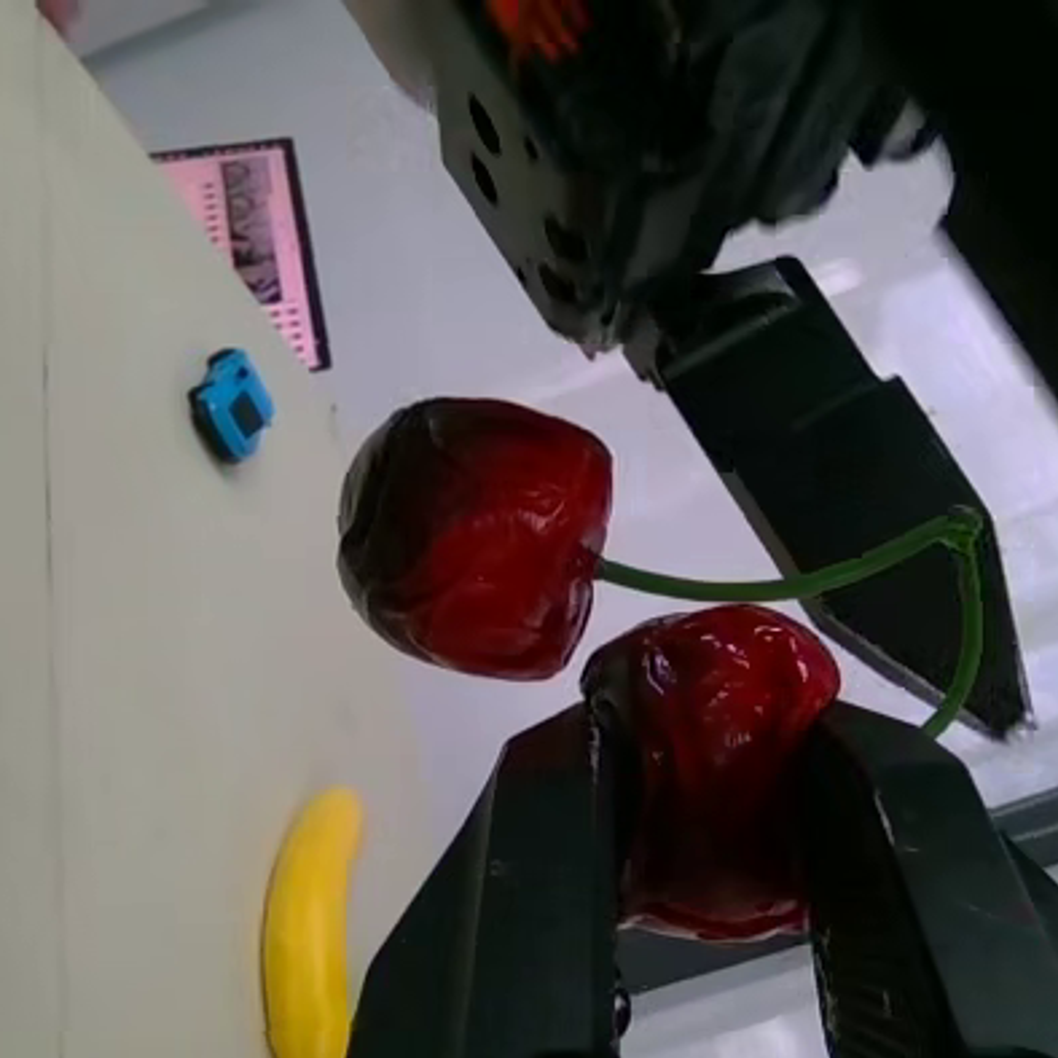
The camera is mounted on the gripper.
The breadth of the free cherry is about 1.1in.
The free cherry sits 4.1in from the camera.
